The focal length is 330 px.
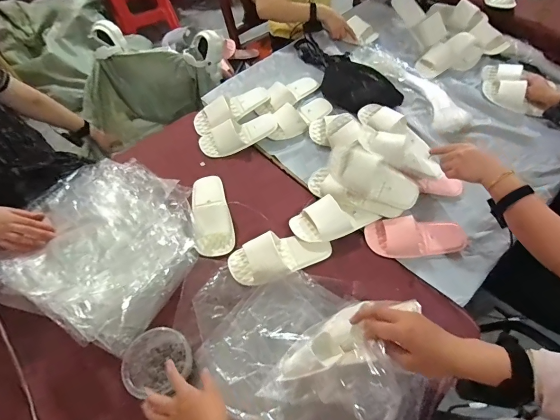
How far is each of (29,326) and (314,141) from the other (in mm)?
756

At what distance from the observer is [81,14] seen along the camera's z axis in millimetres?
1719

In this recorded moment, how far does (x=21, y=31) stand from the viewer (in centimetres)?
186.1

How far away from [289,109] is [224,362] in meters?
0.658

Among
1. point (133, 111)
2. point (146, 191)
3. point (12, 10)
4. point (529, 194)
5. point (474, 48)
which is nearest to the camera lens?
point (529, 194)

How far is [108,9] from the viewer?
6.659 ft

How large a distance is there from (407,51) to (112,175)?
0.981 metres

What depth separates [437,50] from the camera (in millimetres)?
993

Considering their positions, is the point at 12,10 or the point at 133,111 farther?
the point at 12,10

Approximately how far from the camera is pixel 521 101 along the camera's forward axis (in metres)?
0.882

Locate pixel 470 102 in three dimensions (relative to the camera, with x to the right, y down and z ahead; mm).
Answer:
(576, -324, 950)

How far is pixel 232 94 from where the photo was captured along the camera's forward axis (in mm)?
1047

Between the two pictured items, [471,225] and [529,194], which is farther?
[471,225]

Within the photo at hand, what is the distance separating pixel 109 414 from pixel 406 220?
702 millimetres

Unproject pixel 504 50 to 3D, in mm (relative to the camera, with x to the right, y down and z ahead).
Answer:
(719, -511, 999)

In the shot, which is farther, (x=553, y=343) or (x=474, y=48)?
(x=474, y=48)

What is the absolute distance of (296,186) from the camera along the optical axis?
2.871 ft

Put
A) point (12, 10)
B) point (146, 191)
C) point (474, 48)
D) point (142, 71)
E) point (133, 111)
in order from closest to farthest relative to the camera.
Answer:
point (146, 191), point (474, 48), point (142, 71), point (133, 111), point (12, 10)

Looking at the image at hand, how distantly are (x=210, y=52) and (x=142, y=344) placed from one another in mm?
972

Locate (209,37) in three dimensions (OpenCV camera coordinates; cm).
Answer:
(-23.8, -59.6, 117.9)

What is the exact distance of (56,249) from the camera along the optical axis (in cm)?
79.8

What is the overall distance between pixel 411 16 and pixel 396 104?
34.1cm

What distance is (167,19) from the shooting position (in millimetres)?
2114
